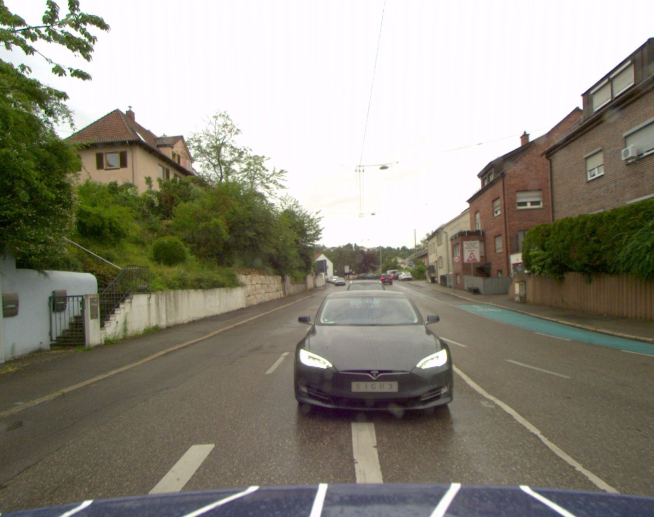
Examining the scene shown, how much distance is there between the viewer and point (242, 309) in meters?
23.4

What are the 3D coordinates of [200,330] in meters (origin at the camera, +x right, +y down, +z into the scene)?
(-4.67, 2.70, 14.29)

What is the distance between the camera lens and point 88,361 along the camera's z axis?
927 cm

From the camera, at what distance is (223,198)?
77.4 ft

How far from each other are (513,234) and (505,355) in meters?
22.1

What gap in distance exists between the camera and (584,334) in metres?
12.1

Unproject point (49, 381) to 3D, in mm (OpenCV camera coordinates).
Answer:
(-5513, 2441, 7574)

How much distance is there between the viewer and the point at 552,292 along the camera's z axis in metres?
18.1

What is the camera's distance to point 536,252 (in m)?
17.9

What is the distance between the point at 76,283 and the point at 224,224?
9.57 meters

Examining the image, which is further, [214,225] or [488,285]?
[488,285]

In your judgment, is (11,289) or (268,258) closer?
(11,289)

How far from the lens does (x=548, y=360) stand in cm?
816

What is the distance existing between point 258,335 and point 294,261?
92.4 ft

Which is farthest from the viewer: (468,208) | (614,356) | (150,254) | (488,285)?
(468,208)

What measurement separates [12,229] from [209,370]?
533 cm

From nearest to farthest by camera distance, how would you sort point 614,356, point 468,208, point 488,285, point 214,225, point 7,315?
1. point 614,356
2. point 7,315
3. point 214,225
4. point 488,285
5. point 468,208

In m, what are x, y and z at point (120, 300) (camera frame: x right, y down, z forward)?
(-6.52, 1.34, 12.24)

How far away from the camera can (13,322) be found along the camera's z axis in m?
9.54

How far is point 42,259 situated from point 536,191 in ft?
96.6

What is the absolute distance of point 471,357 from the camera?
8.30 meters

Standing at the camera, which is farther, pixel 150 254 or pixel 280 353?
pixel 150 254

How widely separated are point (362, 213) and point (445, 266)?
36.9ft
